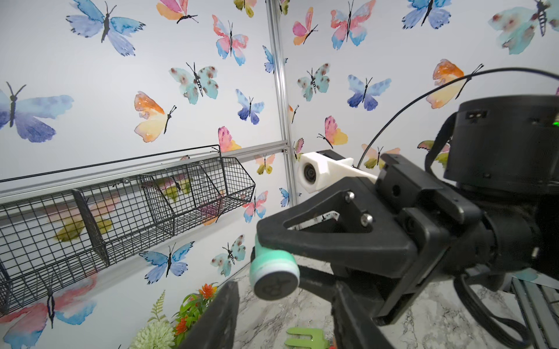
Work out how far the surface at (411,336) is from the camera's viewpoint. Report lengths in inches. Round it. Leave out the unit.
17
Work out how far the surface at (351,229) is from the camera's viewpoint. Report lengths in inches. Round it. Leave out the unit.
5
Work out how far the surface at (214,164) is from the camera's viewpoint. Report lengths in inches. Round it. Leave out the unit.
24
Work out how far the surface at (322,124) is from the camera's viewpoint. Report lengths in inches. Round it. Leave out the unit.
31
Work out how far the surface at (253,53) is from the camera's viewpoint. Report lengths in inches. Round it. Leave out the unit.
28
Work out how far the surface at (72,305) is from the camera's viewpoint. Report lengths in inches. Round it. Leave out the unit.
16
